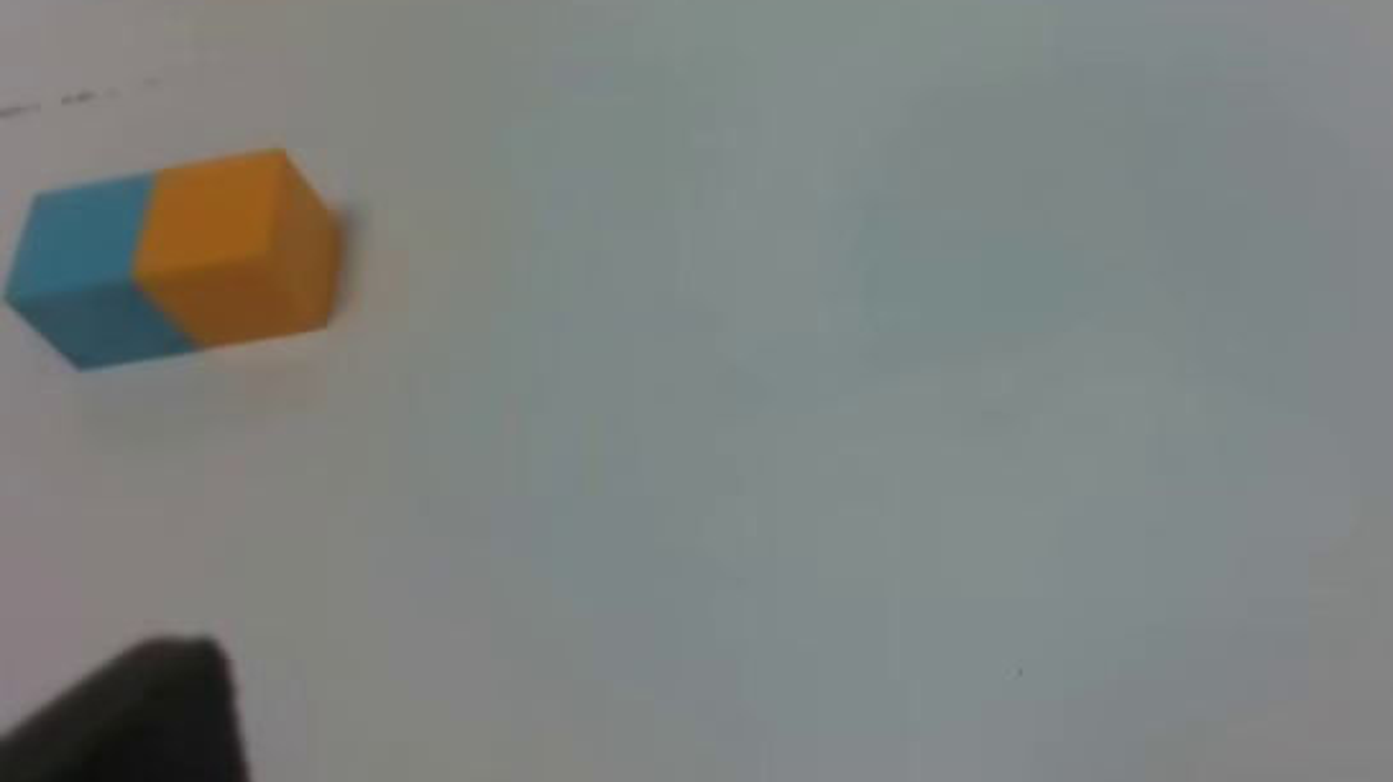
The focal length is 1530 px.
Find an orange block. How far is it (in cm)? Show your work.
Position in the image: (241, 241)
Edge pixels: (137, 267), (338, 231)
Span in pixels = √((338 − 137)² + (267 − 231)²) = 204 px
True span ≈ 5.1 cm
Distance = focal length × true span ÷ span in pixels = 1530 × 5.1 ÷ 204 = 38.2 cm
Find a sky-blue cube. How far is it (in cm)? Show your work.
Position in the image: (70, 284)
Edge pixels: (67, 190), (109, 364)
Span in pixels = √((109 − 67)² + (364 − 190)²) = 179 px
True span ≈ 4.5 cm
Distance = focal length × true span ÷ span in pixels = 1530 × 4.5 ÷ 179 = 38.5 cm
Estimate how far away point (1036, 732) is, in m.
0.309
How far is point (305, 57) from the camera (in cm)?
46.6
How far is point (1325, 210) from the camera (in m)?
0.377
